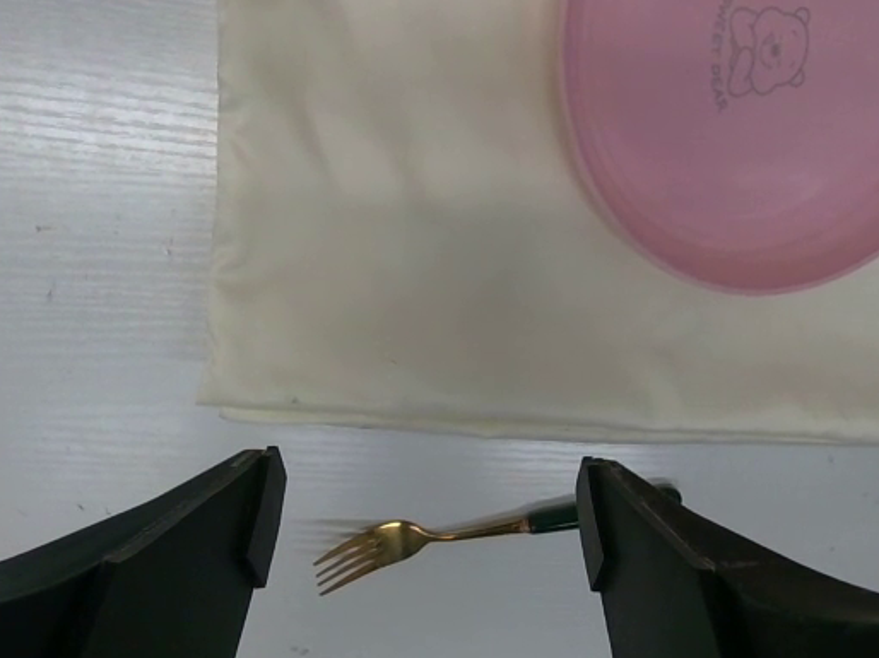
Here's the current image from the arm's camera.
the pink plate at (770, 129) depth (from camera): 29 cm
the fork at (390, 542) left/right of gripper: Left
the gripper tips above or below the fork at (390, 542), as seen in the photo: Above
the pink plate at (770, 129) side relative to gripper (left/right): Right
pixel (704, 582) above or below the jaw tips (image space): Below
